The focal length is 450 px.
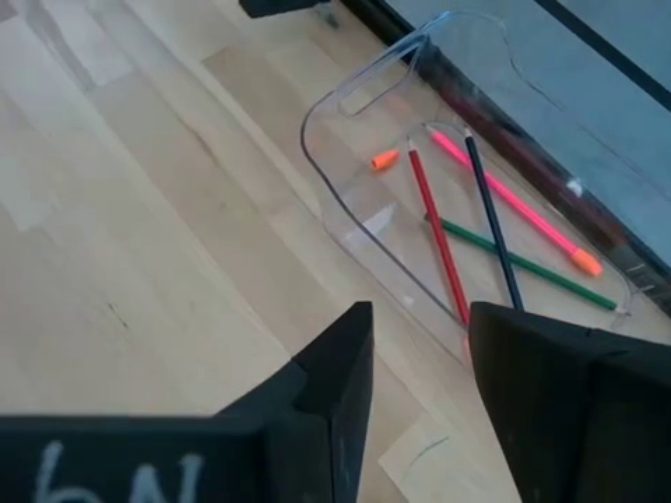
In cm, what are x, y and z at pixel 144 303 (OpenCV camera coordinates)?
(-13.2, 3.7, 33.3)

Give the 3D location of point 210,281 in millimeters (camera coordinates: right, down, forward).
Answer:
(-89, 22, 339)

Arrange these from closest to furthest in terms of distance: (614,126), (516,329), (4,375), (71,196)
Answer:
(516,329) < (4,375) < (71,196) < (614,126)

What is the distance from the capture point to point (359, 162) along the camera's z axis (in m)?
0.376

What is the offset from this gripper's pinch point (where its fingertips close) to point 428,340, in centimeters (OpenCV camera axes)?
(4.7, 4.6, 22.1)

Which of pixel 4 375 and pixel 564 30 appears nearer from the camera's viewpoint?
pixel 4 375

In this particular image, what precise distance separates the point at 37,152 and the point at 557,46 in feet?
5.435

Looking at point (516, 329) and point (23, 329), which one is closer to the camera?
point (516, 329)

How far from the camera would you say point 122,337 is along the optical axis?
0.324m

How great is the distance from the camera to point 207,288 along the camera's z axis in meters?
0.337

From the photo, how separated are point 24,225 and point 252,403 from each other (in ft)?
1.174

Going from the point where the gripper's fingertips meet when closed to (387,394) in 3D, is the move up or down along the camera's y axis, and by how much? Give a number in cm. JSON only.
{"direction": "down", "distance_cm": 8.1}

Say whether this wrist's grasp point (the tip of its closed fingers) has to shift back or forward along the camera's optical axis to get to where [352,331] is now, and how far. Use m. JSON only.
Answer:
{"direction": "back", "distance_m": 0.019}

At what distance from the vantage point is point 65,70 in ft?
1.301

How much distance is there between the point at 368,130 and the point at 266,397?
0.347 m

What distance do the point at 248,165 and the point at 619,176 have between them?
312 mm

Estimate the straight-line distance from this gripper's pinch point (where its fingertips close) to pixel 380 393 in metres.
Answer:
0.223

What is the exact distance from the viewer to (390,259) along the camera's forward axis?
0.349 meters

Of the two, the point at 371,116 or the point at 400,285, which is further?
the point at 371,116

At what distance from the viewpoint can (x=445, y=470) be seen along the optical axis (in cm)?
29.9

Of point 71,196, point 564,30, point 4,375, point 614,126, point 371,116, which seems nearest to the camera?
point 4,375

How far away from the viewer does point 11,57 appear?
0.399 m

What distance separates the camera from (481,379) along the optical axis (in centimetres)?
9.5

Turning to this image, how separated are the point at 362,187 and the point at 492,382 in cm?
29.1

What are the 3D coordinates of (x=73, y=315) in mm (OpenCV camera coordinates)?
(-178, 43, 329)

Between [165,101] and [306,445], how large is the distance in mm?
393

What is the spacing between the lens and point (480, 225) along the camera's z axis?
35.8 centimetres
